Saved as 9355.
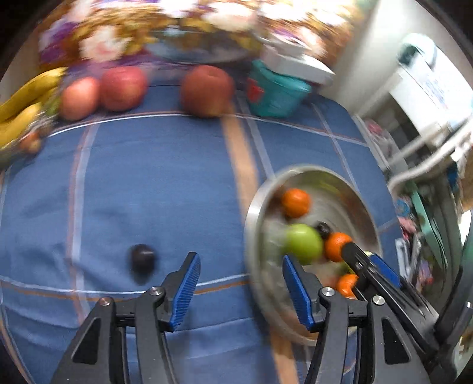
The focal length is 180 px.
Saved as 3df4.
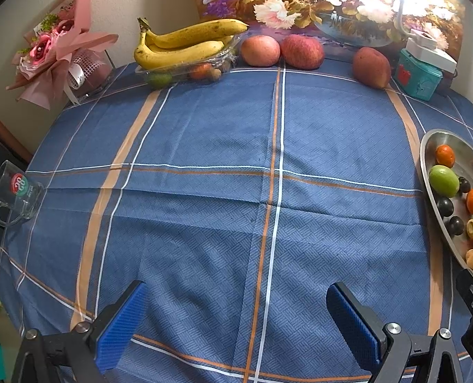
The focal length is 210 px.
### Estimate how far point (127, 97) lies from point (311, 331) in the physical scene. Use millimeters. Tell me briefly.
The Euclidean distance from point (311, 331) to point (127, 97) measures 497 mm.

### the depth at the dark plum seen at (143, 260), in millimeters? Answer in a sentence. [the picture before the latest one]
The distance from the camera to the dark plum seen at (143, 260) is 137 mm.

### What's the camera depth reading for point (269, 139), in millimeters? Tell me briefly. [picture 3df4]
Point (269, 139) appears at a camera distance of 256 mm.

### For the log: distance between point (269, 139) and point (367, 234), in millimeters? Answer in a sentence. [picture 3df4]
The vector from point (269, 139) to point (367, 234) has a length of 158 mm.

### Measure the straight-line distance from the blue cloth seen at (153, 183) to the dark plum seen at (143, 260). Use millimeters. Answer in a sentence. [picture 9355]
distance from the blue cloth seen at (153, 183) to the dark plum seen at (143, 260) is roughly 83 mm

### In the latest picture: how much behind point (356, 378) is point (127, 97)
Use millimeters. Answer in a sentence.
The depth of point (127, 97) exceeds that of point (356, 378) by 261 mm.

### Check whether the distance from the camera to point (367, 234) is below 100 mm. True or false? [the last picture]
False.

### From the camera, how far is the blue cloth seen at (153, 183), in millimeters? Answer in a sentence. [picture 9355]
The camera is separated from the blue cloth seen at (153, 183) by 179 mm.

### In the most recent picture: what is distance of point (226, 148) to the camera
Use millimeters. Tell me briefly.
The distance from the camera to point (226, 148) is 259 mm.

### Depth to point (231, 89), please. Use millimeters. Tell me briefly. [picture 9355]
In camera coordinates, point (231, 89) has a depth of 215 mm.

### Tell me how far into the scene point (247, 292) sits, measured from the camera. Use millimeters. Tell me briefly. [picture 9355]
Point (247, 292) has a depth from the camera of 171 mm.

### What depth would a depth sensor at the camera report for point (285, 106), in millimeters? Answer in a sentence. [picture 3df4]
From where the picture was taken, point (285, 106) is about 282 mm away.

